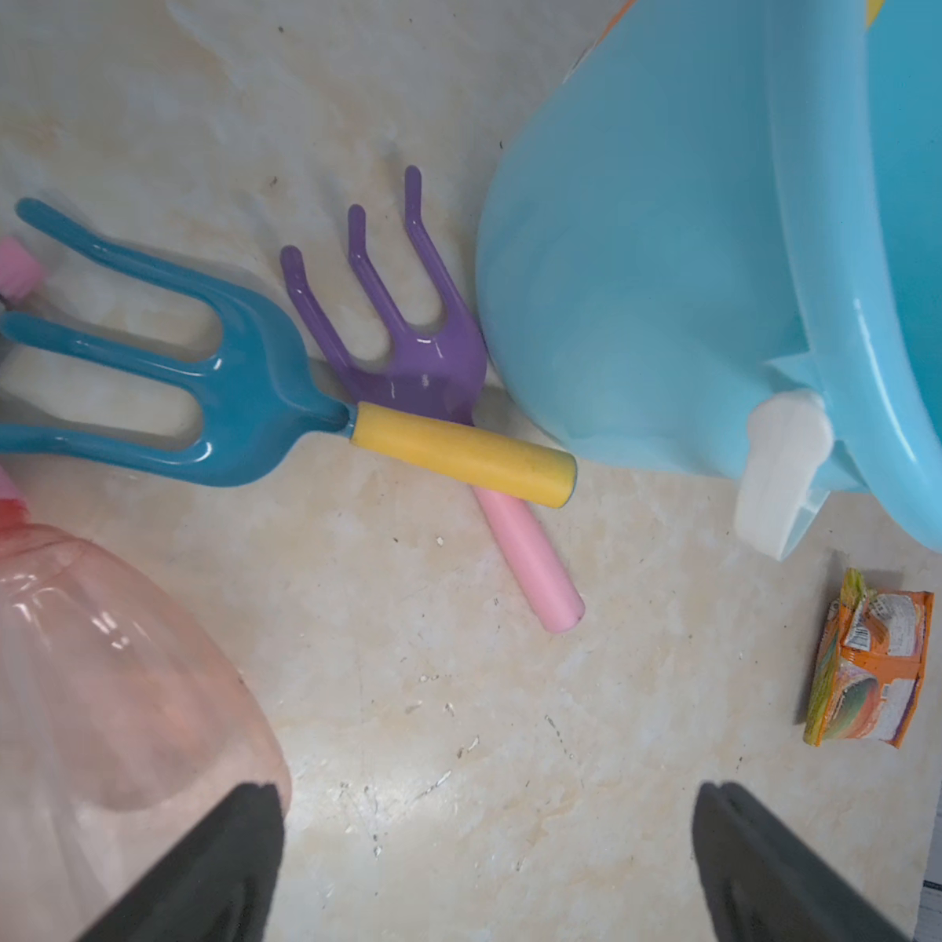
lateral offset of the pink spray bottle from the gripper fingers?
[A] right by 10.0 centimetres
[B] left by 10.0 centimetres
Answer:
B
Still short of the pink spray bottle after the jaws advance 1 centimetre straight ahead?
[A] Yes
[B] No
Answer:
A
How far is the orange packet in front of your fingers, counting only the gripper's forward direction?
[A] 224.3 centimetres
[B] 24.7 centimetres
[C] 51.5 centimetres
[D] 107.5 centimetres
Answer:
B
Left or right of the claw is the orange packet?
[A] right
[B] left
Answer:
A
